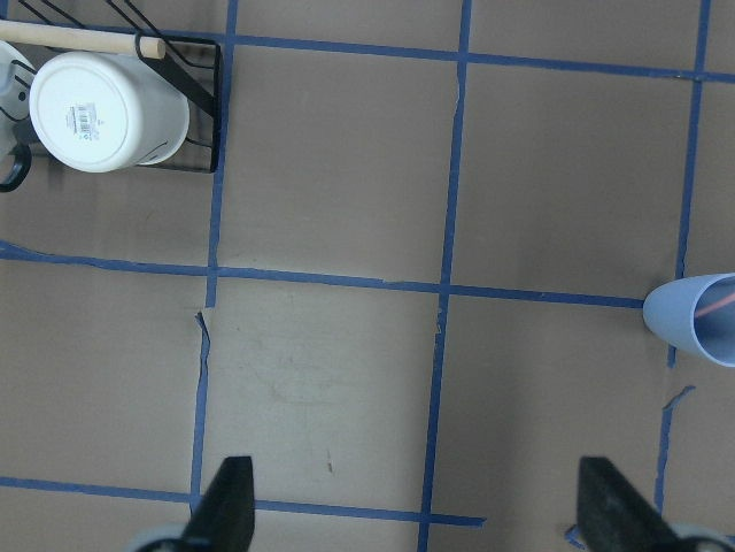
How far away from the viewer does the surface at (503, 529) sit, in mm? About 556 millimetres.
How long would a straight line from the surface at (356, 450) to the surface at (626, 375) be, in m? About 0.291 metres.
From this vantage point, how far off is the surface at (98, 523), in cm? About 55.7 centimetres.
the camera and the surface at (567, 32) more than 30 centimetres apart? Yes.
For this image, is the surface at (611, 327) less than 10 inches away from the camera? No.
